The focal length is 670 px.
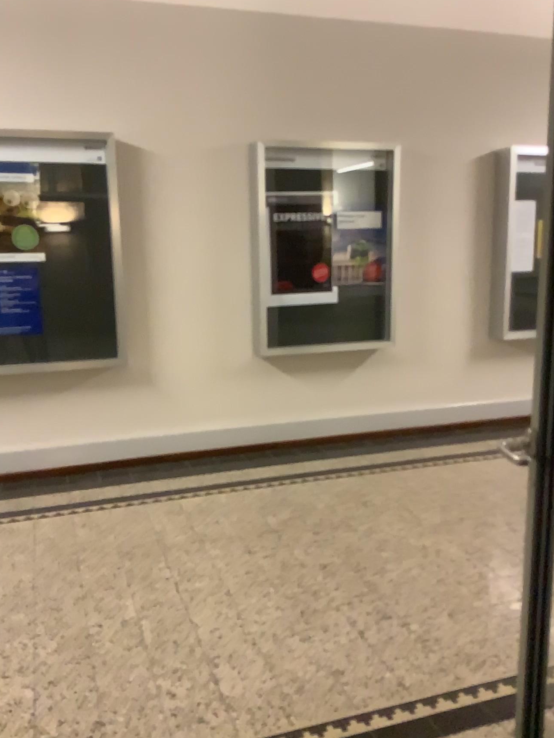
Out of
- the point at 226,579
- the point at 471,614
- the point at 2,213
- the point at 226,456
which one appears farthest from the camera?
the point at 226,456

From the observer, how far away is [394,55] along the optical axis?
4.91 meters

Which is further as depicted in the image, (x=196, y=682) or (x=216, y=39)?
(x=216, y=39)

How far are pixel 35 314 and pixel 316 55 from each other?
265cm

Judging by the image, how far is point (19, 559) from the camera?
3.27 metres

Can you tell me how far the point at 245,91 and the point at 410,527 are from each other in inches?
120

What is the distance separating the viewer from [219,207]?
4.67 meters

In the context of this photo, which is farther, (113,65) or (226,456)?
(226,456)

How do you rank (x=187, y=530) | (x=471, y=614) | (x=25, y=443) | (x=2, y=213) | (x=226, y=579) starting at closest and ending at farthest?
1. (x=471, y=614)
2. (x=226, y=579)
3. (x=187, y=530)
4. (x=2, y=213)
5. (x=25, y=443)

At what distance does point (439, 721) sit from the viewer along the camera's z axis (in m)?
2.19

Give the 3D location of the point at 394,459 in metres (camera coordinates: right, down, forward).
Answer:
(0.82, 0.63, 4.74)

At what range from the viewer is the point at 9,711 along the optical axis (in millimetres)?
2212

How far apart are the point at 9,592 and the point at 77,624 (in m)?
0.45

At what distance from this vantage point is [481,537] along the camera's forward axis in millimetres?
3506

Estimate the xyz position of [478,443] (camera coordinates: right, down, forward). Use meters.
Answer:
(1.47, 0.54, 4.98)

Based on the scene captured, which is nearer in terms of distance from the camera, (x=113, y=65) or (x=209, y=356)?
(x=113, y=65)

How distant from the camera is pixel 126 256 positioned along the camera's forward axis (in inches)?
177

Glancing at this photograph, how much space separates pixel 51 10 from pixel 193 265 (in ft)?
5.92

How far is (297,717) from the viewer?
2.20 metres

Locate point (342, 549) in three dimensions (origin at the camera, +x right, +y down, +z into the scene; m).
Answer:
(0.33, 0.90, 3.39)

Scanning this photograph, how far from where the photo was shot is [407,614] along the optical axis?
9.16 feet

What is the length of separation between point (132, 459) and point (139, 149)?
83.0 inches

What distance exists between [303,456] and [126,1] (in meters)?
3.25
